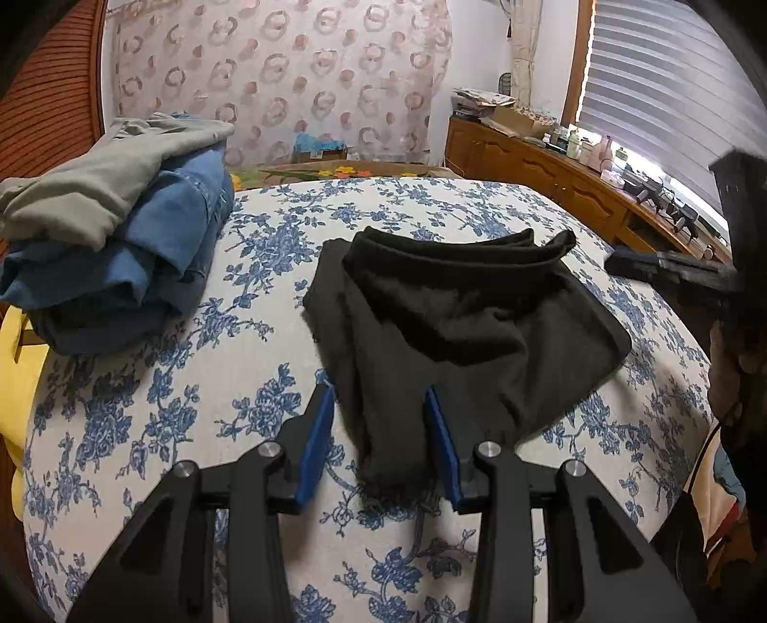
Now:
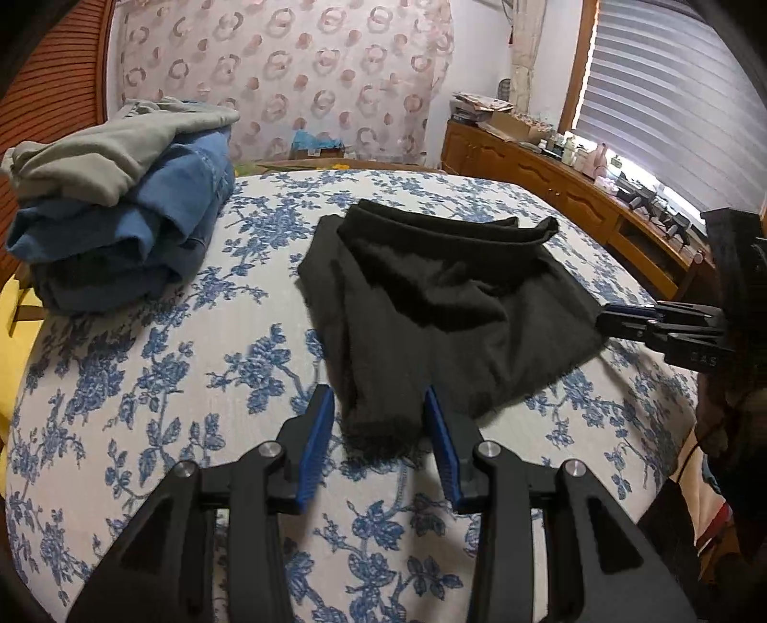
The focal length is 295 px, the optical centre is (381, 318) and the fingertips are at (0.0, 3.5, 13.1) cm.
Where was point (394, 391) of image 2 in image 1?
[406, 437]
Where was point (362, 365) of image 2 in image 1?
[373, 413]
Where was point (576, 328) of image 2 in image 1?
[593, 347]
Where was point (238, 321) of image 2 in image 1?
[244, 361]
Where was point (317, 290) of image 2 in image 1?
[325, 324]
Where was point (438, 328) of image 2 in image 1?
[454, 363]
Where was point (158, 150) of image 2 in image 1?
[144, 181]
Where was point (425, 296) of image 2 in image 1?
[438, 332]
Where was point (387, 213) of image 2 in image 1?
[395, 244]
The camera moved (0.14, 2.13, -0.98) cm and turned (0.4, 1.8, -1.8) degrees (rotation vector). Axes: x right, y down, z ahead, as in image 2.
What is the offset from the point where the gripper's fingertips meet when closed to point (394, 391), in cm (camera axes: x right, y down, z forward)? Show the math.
Same point in image 1: (406, 437)
Lens distortion: too large to triangulate
Depth by eye ≈ 12.2 cm
Right of the camera = (x − centre x) × depth ÷ focal length = (394 − 381) × 12.2 ÷ 295 = 0.5 cm
Down from the camera = (y − centre y) × depth ÷ focal length = (391 − 318) × 12.2 ÷ 295 = 3.0 cm
Offset = (right, down, depth) − fingertips = (0.5, 3.0, 12.2) − (0.0, 3.5, 13.1) = (0.5, -0.5, -0.9) cm
Between the fingers? yes
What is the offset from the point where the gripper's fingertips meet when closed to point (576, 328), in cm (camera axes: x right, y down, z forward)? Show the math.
Same point in image 1: (593, 347)
Lens distortion: too large to triangulate
Depth by eye ≈ 18.1 cm
Right of the camera ≈ 14.3 cm
Down from the camera ≈ 0.7 cm
Offset = (right, down, depth) − fingertips = (14.3, 0.7, 18.1) − (0.0, 3.5, 13.1) = (14.3, -2.8, 5.0) cm
Between the fingers? no
